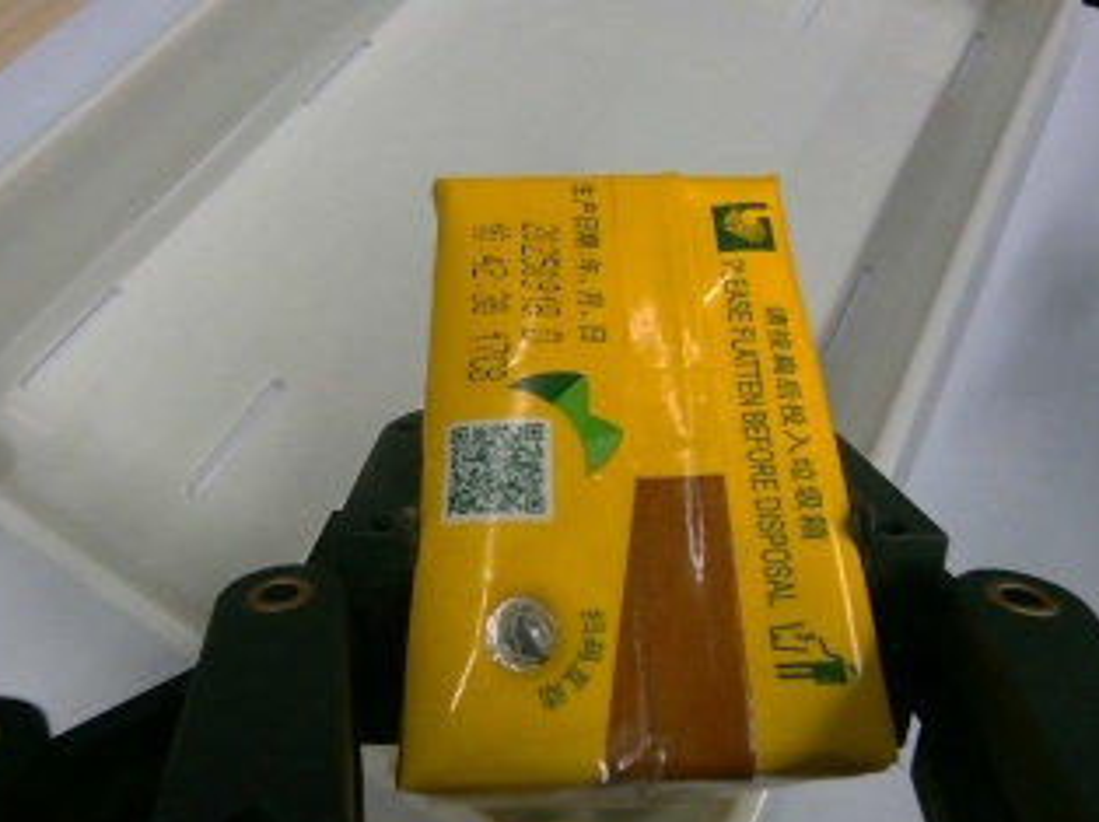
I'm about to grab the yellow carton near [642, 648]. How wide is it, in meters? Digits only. 0.041
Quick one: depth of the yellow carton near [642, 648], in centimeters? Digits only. 6.7
